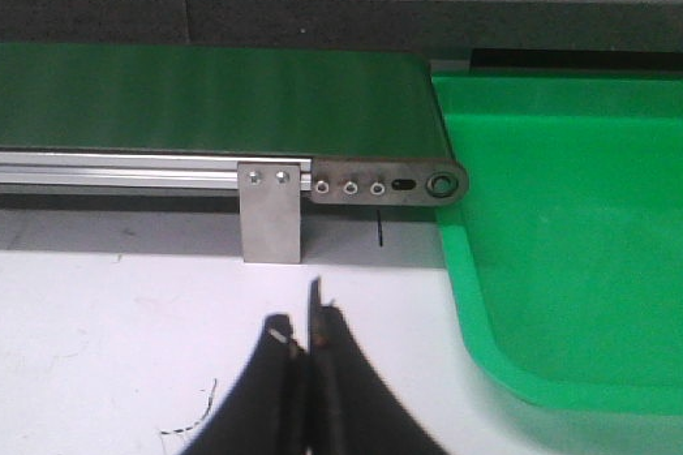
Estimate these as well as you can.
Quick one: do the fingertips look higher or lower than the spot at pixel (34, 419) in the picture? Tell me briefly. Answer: The fingertips are higher in the picture.
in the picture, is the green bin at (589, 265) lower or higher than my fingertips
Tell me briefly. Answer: In the picture, the green bin at (589, 265) appears higher than the fingertips.
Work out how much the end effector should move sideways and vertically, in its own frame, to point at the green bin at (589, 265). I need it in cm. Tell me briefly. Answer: The gripper should go 16 cm right and 10 cm down.
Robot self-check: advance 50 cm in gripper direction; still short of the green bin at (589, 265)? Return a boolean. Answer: False
